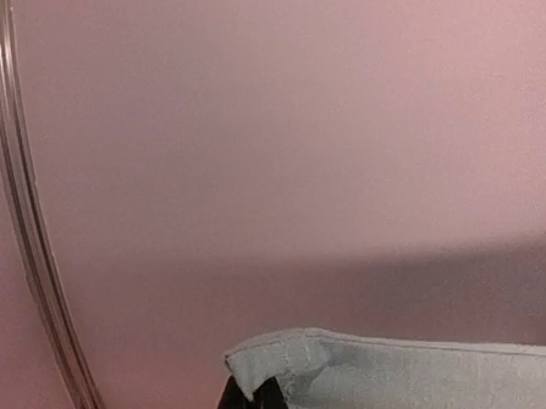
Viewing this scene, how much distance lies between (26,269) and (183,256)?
21.3 centimetres

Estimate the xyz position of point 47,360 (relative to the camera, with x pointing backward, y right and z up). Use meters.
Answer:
(-0.514, -0.307, -0.222)

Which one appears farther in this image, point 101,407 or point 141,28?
point 101,407

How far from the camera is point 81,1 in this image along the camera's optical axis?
16.51 inches

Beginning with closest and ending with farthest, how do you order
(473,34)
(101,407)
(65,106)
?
(473,34) < (65,106) < (101,407)

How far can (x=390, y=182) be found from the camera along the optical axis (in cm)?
46.9

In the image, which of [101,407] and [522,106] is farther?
[101,407]

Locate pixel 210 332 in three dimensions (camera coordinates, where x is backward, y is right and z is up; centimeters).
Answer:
(-54.2, -7.9, -16.7)

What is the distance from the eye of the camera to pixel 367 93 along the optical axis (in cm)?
44.0

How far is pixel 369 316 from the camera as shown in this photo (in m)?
0.521

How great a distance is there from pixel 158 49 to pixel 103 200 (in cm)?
19.3

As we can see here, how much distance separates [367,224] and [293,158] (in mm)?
113

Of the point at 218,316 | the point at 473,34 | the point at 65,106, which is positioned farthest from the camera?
the point at 218,316

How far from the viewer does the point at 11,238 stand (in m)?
0.469

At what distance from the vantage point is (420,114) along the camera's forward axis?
0.443 m

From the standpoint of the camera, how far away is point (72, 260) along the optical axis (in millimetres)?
524

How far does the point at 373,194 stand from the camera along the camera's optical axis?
0.474 metres

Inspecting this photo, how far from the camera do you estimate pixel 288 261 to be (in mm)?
504

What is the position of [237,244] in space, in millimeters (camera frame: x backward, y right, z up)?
(-501, -41, -47)

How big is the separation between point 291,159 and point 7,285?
1.226 feet

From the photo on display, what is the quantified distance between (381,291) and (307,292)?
0.299 ft

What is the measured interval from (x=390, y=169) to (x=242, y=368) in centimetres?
40.2
